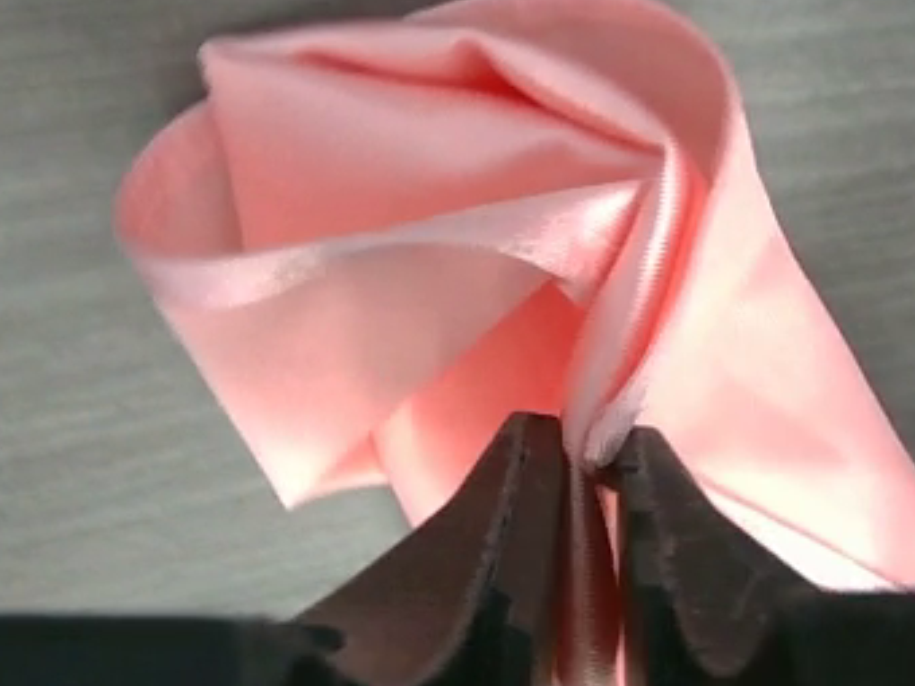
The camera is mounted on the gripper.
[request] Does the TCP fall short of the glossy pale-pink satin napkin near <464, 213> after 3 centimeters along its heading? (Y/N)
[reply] N
